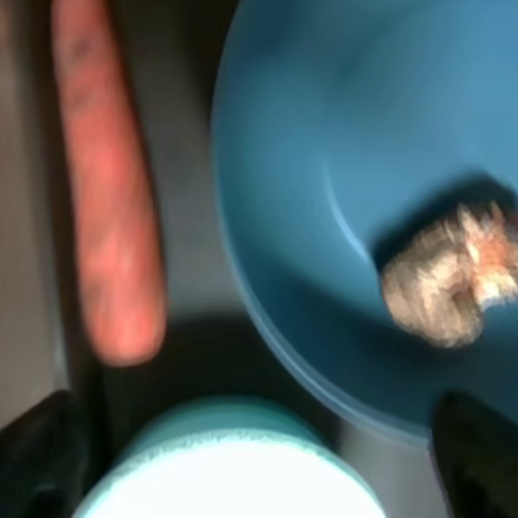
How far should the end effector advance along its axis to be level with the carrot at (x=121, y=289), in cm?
7.7 cm
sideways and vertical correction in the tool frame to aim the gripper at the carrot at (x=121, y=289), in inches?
Left by 1.8 in, then down by 0.9 in
